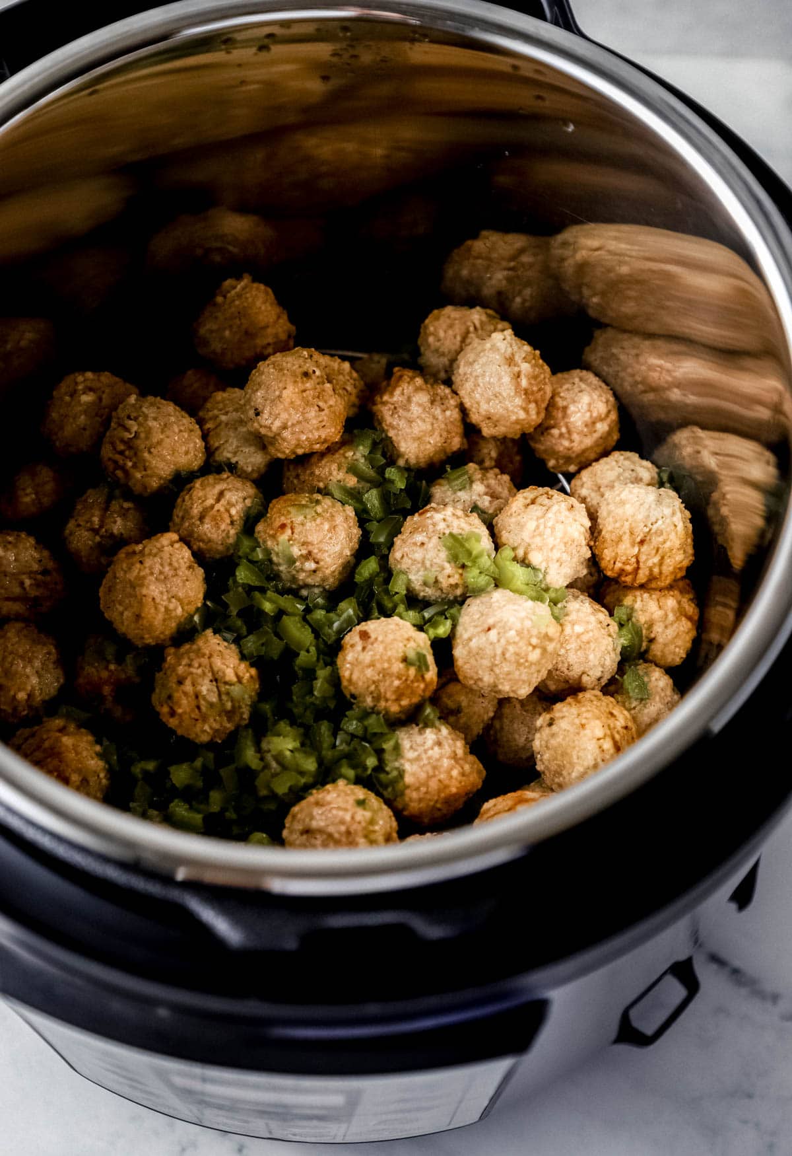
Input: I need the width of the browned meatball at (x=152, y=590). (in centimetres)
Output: 2.8
